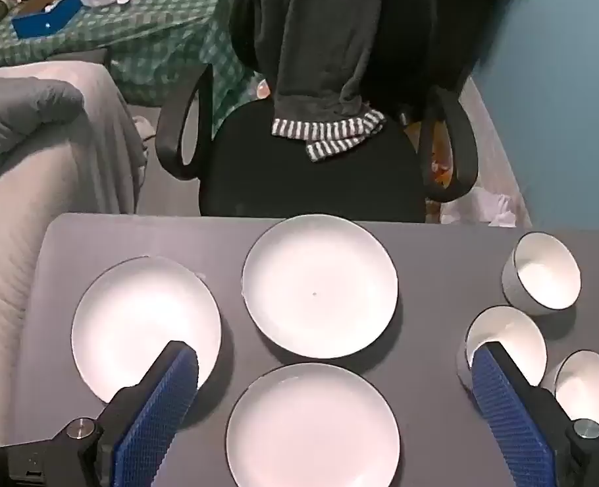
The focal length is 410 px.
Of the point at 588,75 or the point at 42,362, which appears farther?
the point at 588,75

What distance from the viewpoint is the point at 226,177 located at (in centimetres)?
79.9

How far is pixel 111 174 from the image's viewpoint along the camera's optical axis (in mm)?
1105

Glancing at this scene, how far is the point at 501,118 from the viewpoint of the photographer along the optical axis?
3.253 ft

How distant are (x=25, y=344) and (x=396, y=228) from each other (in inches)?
19.38

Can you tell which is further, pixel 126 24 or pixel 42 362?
pixel 126 24

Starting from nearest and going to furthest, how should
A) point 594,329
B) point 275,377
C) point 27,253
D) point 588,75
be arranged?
1. point 275,377
2. point 594,329
3. point 588,75
4. point 27,253

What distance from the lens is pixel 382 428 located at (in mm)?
370

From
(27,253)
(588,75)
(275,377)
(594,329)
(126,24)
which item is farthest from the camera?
(126,24)

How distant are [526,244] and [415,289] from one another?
16.2cm

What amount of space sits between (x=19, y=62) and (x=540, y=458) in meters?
1.809

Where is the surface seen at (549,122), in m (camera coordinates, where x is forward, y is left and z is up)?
(0.784, -0.577, 0.283)

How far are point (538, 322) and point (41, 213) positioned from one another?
0.968m

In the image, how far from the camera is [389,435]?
14.34 inches

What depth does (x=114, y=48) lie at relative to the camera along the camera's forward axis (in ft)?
4.215

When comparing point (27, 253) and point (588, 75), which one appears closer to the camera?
point (588, 75)

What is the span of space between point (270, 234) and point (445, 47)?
931 mm

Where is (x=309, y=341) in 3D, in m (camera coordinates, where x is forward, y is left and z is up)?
(0.417, -0.010, -0.103)

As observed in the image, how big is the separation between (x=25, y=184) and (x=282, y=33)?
67.4 cm

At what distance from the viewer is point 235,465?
339mm

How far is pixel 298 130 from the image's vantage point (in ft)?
2.830

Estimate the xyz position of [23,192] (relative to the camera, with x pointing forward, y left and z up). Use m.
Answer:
(0.771, 0.639, 0.111)

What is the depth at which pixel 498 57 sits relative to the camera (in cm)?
96.6
